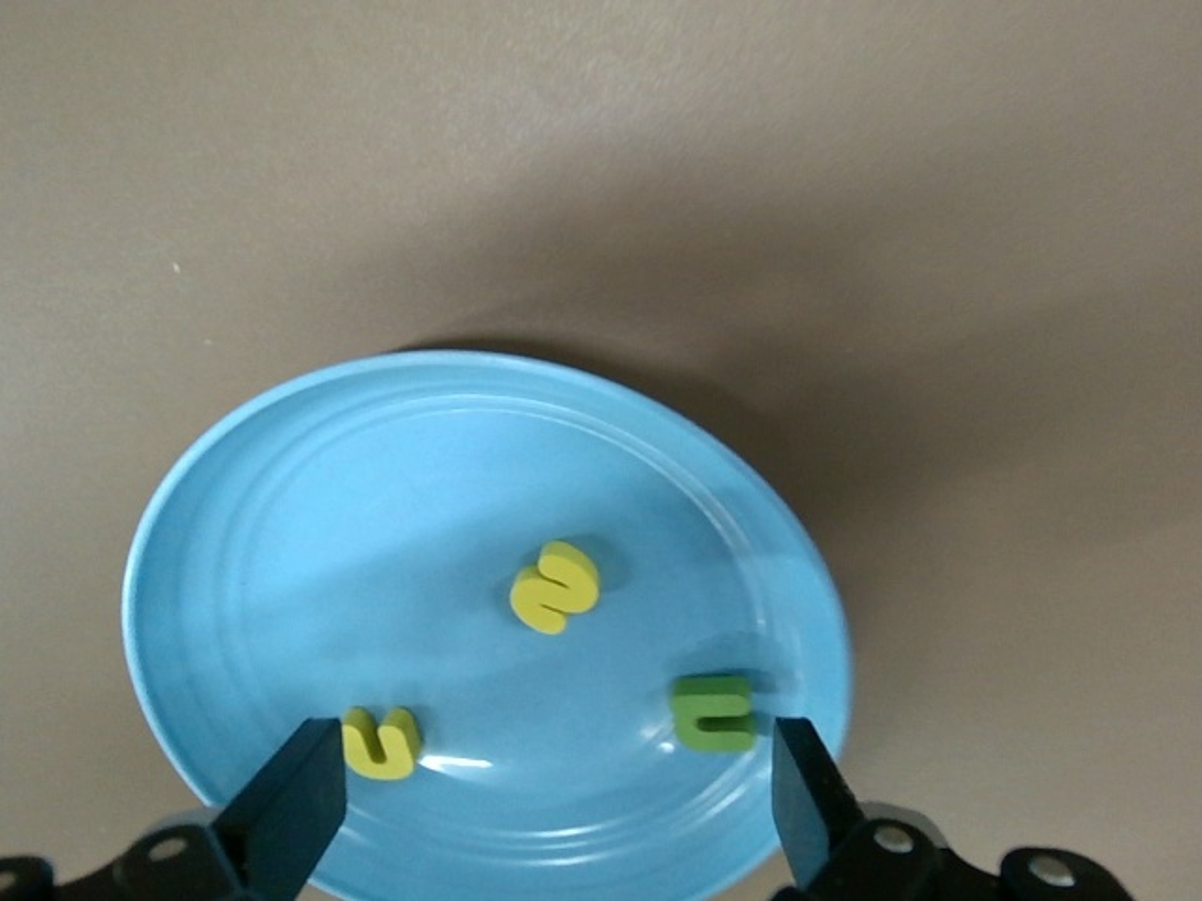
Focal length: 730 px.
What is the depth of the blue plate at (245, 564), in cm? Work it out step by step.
Physical size ≈ 18.8 cm
Edges: (123, 626), (844, 626)
Apparent size = 844 - 123 = 721 px
Distance from the camera = focal length * physical size / apparent size = 730 * 18.8 / 721 = 19.0 cm
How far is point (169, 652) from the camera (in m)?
0.203
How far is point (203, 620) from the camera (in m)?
0.204
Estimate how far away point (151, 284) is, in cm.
18.3
